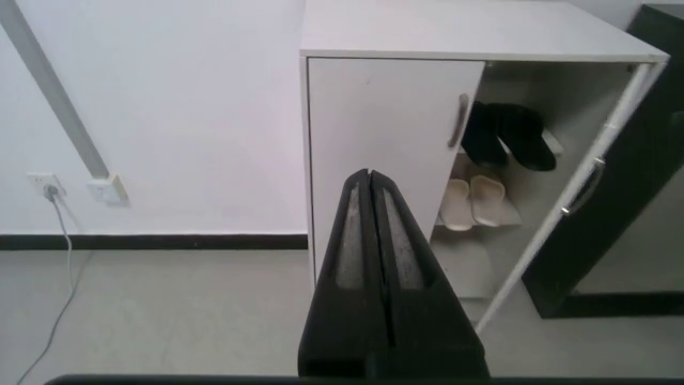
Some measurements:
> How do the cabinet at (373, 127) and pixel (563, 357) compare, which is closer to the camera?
the cabinet at (373, 127)
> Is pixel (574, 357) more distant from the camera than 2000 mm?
no
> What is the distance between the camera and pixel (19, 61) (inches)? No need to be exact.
28 in
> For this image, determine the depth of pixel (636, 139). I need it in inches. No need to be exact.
27 in
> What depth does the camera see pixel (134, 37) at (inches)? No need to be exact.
27 in
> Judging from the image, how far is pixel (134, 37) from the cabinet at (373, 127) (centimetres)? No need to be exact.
52 cm
